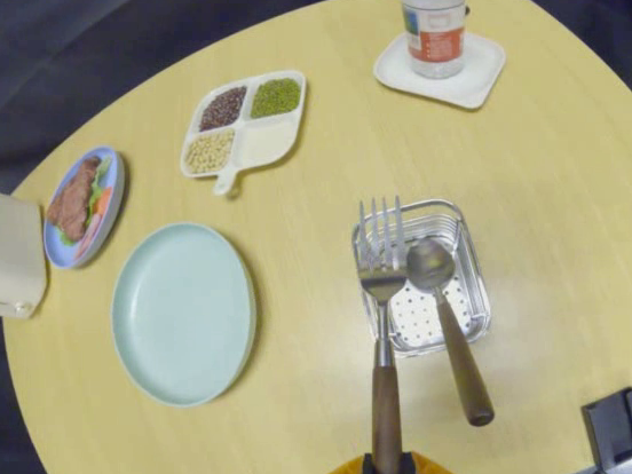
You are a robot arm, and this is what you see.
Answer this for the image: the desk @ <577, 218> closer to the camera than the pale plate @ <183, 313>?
Yes.

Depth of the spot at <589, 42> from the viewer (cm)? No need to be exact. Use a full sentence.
From where the picture was taken, the spot at <589, 42> is about 47cm away.

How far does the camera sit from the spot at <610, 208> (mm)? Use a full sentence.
The depth of the spot at <610, 208> is 266mm.

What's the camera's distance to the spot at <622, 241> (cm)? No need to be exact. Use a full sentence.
In this image, the depth of the spot at <622, 241> is roughly 25cm.

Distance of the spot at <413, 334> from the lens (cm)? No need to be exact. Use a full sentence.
Measured from the camera, the spot at <413, 334> is 29cm away.

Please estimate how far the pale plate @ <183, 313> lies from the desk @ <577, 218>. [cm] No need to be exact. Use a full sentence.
A string stretched from the pale plate @ <183, 313> to the desk @ <577, 218> would measure 41cm.

